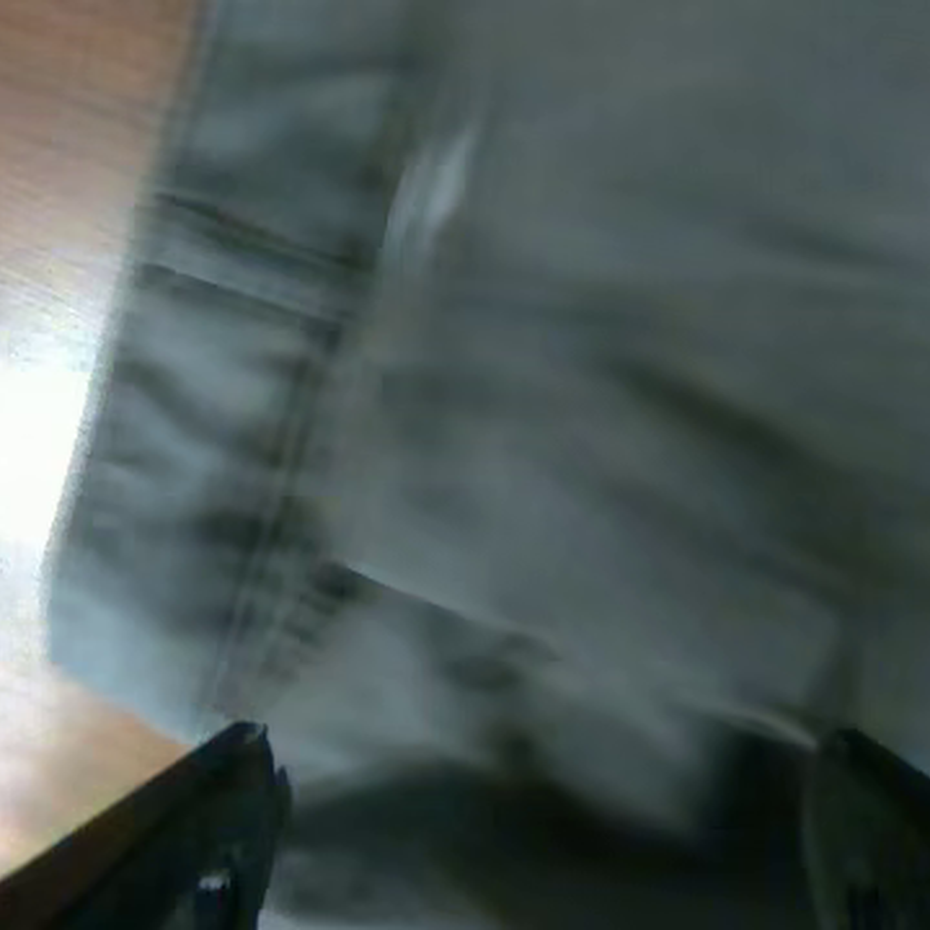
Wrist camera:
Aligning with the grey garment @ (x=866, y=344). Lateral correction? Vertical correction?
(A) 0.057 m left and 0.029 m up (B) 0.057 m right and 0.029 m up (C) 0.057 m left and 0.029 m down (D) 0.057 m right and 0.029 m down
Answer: (B) 0.057 m right and 0.029 m up
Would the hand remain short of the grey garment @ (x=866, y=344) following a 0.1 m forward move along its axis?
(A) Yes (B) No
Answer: (B) No
